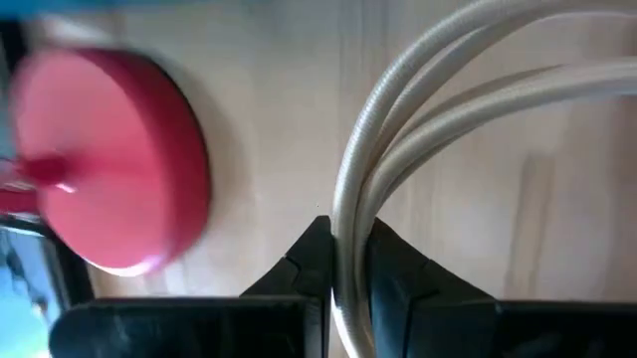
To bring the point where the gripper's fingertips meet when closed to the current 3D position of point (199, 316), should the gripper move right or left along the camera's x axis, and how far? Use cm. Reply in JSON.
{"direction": "left", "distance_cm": 2.3}

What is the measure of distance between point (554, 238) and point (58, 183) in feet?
0.89

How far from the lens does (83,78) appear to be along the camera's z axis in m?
0.18

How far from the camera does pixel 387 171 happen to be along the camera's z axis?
0.299 feet

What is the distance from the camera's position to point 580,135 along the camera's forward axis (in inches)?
4.82

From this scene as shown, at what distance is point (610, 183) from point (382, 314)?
0.360 feet

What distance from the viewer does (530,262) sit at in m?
0.14

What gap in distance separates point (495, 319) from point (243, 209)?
0.17m

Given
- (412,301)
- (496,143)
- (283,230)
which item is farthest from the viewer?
(283,230)

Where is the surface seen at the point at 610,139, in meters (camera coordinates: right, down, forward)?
(0.108, -0.016, 0.119)

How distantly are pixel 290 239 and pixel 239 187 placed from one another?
4.4cm

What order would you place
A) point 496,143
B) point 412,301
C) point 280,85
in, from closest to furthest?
point 412,301, point 496,143, point 280,85

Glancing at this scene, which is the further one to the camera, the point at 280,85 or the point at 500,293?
the point at 280,85

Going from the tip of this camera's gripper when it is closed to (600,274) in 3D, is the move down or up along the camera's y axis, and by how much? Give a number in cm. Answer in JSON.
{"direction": "down", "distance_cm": 1.9}

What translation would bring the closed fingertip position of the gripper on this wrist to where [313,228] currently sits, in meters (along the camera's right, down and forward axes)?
(-0.012, -0.005, -0.014)

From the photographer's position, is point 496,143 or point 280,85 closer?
point 496,143

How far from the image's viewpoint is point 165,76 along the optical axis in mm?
196

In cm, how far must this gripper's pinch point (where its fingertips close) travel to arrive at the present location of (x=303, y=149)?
7.5

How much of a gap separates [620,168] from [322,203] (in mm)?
125

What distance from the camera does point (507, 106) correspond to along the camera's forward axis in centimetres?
8.4

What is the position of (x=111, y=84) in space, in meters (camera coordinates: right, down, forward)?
(-0.114, -0.054, 0.174)

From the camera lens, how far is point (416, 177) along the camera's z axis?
0.15 m

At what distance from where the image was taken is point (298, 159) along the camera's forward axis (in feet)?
0.57

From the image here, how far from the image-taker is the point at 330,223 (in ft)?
0.33

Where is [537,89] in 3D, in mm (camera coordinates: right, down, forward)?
(56, -24, 82)

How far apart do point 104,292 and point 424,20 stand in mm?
316

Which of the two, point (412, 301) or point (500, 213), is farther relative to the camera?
point (500, 213)
